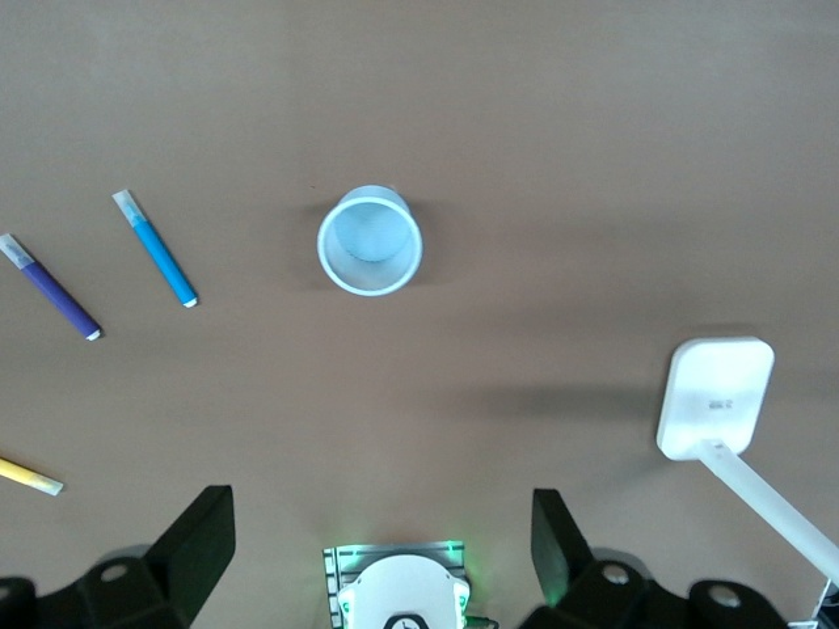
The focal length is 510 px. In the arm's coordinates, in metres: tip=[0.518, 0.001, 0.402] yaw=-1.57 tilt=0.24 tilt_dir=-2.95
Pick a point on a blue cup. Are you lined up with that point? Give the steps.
Blue cup: at (370, 240)
Spot straight below the gripper: (390, 242)
Error right in the picture ≈ -0.021 m
Error up in the picture ≈ 0.003 m
Picture right, in the arm's axes = (cos(yaw), sin(yaw)) = (cos(-1.57), sin(-1.57)) = (0.001, -1.000)
Picture up, in the arm's axes = (-sin(yaw), cos(yaw)) = (1.000, 0.001)
Move = error right × picture right + error up × picture up = -0.021 × (0.001, -1.000) + 0.003 × (1.000, 0.001) = (0.003, 0.021) m
Goal = tip + move = (0.518, 0.001) + (0.003, 0.021) = (0.521, 0.022) m
Length of the move = √(0.003² + 0.021²) = 0.021 m
Lined up (within 0.02 m)? 0.021 ≥ 0.02, so no
